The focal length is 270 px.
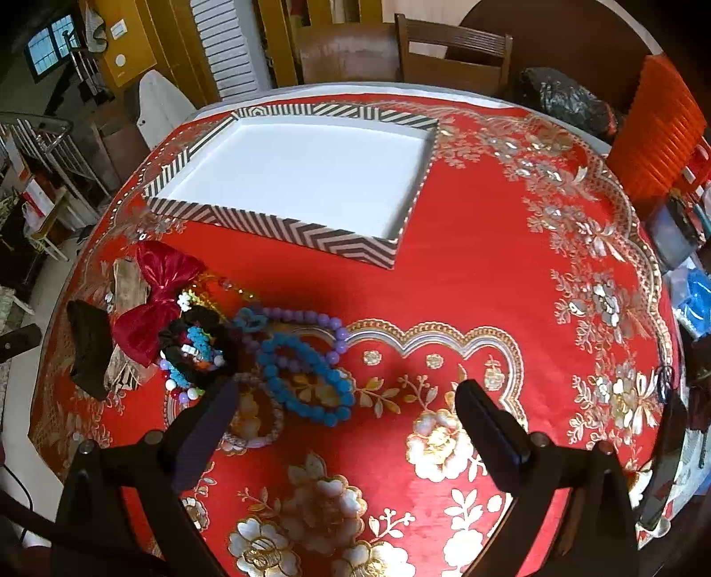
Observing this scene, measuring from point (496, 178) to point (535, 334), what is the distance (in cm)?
19.5

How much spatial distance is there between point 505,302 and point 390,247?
105 millimetres

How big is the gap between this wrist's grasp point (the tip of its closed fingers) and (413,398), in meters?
0.065

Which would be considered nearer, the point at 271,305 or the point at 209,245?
the point at 271,305

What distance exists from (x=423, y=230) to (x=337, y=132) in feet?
0.663

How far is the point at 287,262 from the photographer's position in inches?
8.87

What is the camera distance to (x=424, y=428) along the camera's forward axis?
158 mm

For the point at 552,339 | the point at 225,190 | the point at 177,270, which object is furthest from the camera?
the point at 225,190

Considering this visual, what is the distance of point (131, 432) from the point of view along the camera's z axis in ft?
0.540

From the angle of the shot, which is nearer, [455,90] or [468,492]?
[468,492]

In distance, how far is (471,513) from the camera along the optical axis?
4.95 inches

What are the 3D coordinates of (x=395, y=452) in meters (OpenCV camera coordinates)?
(0.033, 0.095, 0.153)

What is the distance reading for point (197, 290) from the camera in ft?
0.691

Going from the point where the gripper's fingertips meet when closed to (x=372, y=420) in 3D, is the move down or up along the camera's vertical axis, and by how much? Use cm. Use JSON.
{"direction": "down", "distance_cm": 3.9}

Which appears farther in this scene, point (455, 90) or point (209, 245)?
point (455, 90)

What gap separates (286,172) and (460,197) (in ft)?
0.632

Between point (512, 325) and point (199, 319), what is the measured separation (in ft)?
0.786

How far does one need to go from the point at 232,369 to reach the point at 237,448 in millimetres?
57

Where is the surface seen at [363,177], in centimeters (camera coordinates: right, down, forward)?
(2.1, -13.4, 26.6)

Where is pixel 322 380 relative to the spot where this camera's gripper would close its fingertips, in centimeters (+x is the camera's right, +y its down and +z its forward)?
(-1.5, 1.5, 4.9)

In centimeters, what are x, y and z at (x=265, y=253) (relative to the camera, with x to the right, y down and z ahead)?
(-7.0, -4.4, 23.2)

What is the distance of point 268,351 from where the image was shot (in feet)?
0.585

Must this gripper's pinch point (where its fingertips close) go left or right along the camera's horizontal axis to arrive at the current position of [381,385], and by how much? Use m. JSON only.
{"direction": "right", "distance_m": 0.024}

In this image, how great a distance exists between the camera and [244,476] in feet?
0.495

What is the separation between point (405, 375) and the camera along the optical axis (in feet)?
0.577

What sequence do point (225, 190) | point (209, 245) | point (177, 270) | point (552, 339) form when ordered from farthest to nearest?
point (225, 190) → point (209, 245) → point (177, 270) → point (552, 339)

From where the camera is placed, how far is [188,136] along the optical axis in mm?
398
